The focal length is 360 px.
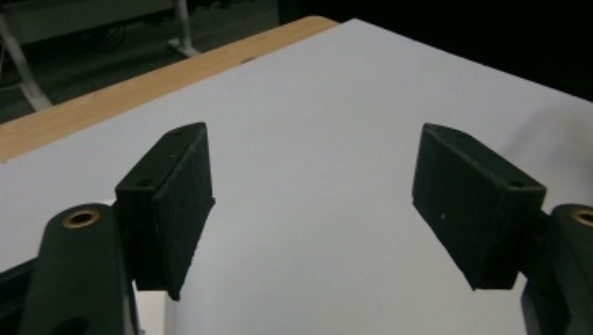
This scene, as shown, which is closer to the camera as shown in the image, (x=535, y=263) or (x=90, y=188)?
(x=535, y=263)

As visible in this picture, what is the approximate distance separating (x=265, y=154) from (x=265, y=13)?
8.084 ft

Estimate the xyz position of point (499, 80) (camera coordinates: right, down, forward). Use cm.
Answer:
(30.4, -13.0, 53.6)

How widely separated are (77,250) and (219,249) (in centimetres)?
23.3

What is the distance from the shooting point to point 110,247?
0.201 ft

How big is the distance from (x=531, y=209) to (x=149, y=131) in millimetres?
384

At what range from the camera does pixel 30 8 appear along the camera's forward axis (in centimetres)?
141.8

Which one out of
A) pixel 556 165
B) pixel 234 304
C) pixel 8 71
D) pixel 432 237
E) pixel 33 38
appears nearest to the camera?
pixel 234 304

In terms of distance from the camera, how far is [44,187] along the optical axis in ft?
1.046

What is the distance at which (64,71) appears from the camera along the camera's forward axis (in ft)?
5.949

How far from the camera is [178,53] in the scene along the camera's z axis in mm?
2039

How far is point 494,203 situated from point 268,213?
0.829 feet

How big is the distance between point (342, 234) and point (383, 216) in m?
0.045

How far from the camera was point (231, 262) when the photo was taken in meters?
0.279

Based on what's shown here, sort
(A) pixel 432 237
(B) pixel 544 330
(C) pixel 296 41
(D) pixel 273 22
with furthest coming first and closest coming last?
(D) pixel 273 22, (C) pixel 296 41, (A) pixel 432 237, (B) pixel 544 330

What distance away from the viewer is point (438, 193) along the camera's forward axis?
0.098 metres

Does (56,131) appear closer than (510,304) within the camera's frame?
No

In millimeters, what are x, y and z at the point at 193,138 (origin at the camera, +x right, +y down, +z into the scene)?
(-28, -8, 96)

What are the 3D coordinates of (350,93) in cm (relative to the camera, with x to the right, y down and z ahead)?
(7.2, -9.9, 48.0)

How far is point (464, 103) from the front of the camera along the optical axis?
0.479 meters

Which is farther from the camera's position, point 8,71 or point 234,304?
point 8,71

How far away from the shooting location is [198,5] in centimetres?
231.9

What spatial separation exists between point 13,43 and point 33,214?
59.28 inches
